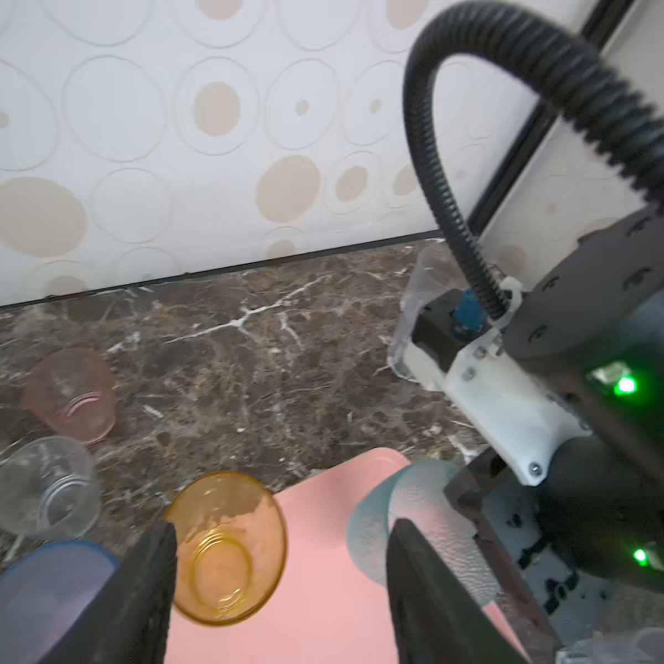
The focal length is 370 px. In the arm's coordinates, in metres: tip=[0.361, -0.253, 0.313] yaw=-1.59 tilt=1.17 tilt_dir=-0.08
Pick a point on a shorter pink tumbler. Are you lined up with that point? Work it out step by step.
Shorter pink tumbler: at (71, 397)
Going straight down, the gripper lands at: (237, 618)
Gap right in the image ~ -0.196 m
Gap up in the image ~ 0.202 m
Image right, in the arm's axes = (cos(yaw), sin(yaw)) = (cos(-1.59), sin(-1.59)) = (-0.019, -1.000)
Image up, in the arm's axes = (-sin(yaw), cos(yaw)) = (1.000, -0.019)
Move = gap right * image right + gap up * image up = -0.196 * (-0.019, -1.000) + 0.202 * (1.000, -0.019) = (0.206, 0.192) m
Target = tip + move = (0.361, -0.253) + (0.206, 0.192) = (0.567, -0.061) m
Distance to move = sqrt(0.206**2 + 0.192**2) = 0.282 m
Lined up (within 0.02 m)? 0.282 >= 0.02, so no
